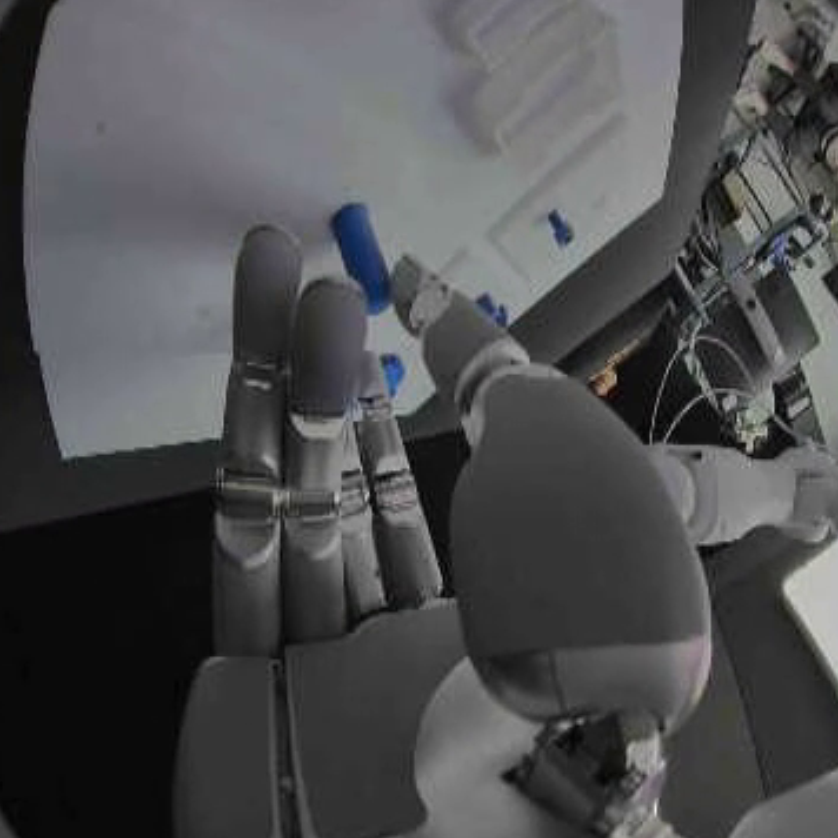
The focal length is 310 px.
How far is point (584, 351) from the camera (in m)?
1.355
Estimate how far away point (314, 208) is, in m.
0.114
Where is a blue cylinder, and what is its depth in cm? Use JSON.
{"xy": [354, 231], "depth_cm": 11.4}
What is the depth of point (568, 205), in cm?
20.2
